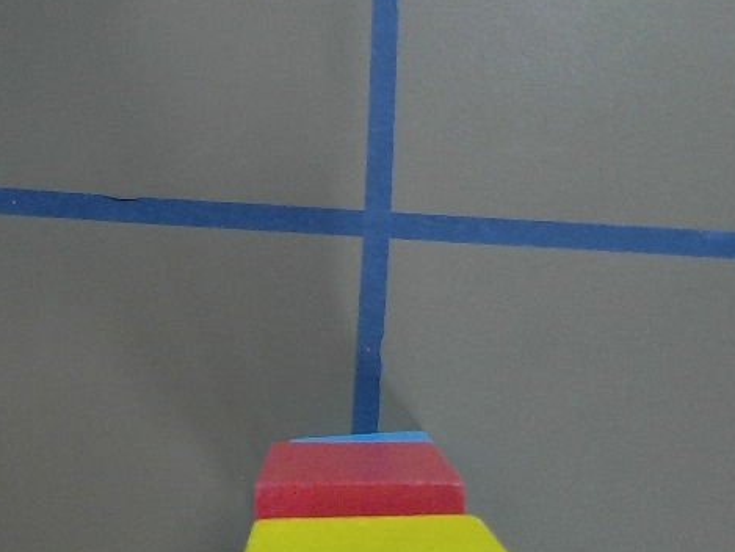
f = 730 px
Please tell me the depth of the point at (431, 16) as seen from the camera. Roughly is fine.

11 in.

Tell me the distance between the camera and the point at (693, 308). Roughly is fine.

11 in.

is the point at (527, 18) further away than 6 in from cam
Return a boolean.

True

Depth to the point at (232, 384), please. Roughly is fine.

11 in.

the depth at the point at (386, 294)? Roughly is fine.

11 in.

What's the camera's distance to the point at (176, 195)? Roughly is fine.

11 in.

Measure how far the point at (176, 195) and the point at (232, 384) are from each other. Roughly is fine.

3 in.

